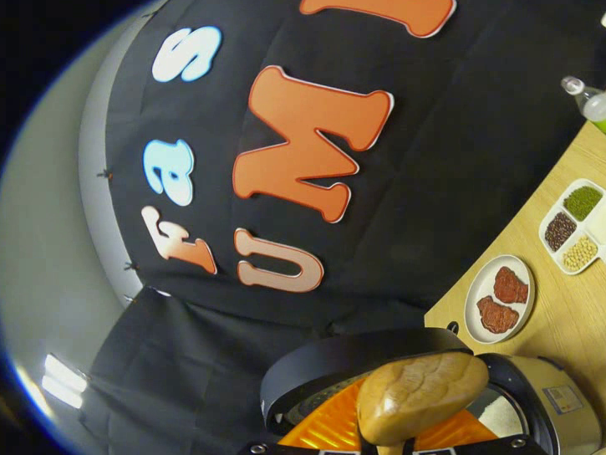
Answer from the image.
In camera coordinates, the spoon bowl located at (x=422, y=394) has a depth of 7 centimetres.
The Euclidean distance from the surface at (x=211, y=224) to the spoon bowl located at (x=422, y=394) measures 86 centimetres.
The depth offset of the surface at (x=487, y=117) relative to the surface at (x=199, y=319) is -62 centimetres.
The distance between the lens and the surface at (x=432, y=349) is 18 centimetres.
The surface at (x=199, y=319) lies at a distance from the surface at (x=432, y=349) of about 108 centimetres.
